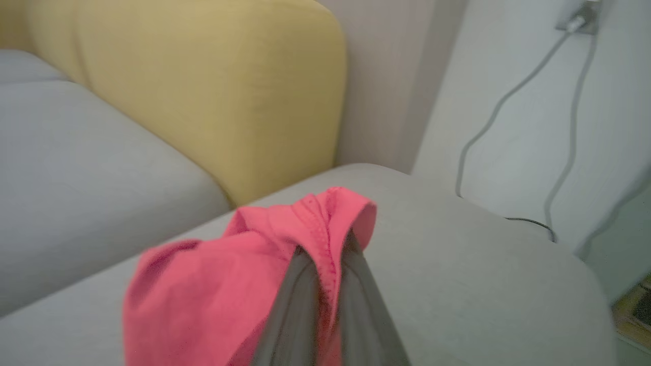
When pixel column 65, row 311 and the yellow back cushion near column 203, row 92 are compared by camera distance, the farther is the yellow back cushion near column 203, row 92.
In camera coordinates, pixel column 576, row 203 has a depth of 53.6 cm.
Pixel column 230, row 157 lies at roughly 52.4 cm from the camera.
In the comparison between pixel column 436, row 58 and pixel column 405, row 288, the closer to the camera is pixel column 405, row 288.
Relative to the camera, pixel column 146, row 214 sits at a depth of 41.2 cm.
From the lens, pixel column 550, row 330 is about 26.6 cm away.
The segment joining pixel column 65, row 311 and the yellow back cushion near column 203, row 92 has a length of 41.4 cm.
